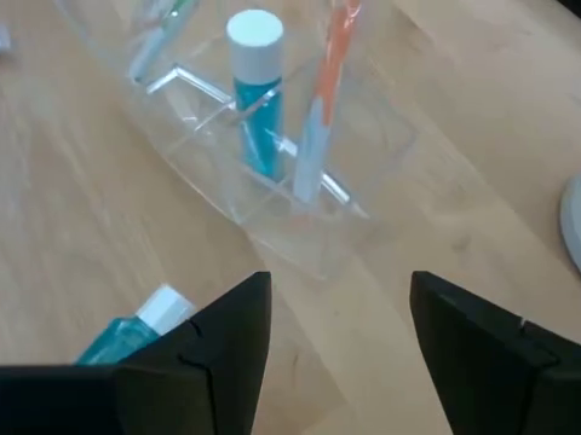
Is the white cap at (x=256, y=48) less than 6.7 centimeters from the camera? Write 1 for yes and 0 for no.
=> 0
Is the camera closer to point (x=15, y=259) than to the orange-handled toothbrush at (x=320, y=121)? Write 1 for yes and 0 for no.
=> 0
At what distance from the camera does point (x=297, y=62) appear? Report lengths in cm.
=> 27.4 centimeters
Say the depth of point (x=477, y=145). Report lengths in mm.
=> 242 millimeters
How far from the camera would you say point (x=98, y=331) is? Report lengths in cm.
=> 20.0 centimeters
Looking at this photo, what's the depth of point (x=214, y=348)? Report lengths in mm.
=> 64 millimeters
